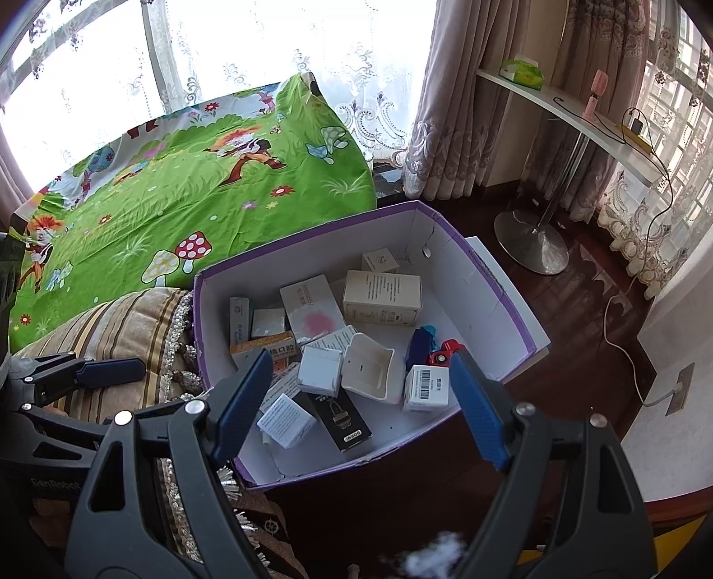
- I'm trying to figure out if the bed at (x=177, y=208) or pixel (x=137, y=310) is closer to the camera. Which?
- pixel (x=137, y=310)
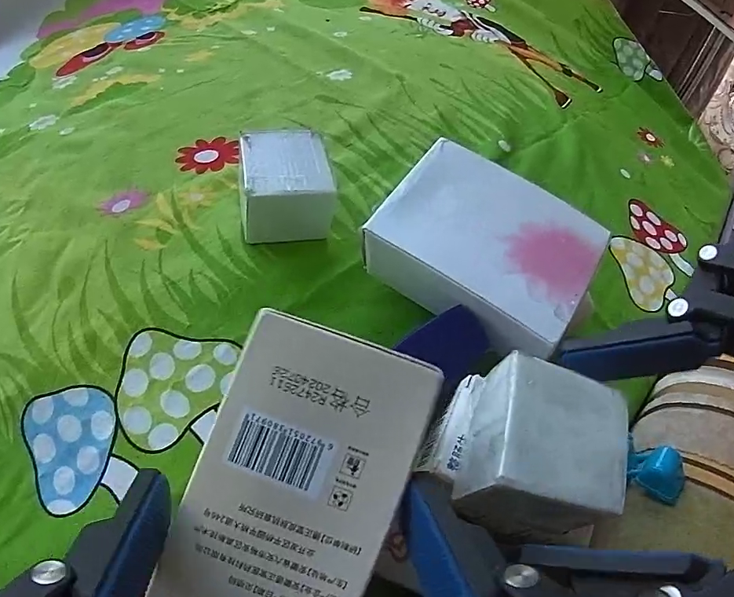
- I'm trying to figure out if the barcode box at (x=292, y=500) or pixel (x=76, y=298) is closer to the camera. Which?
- the barcode box at (x=292, y=500)
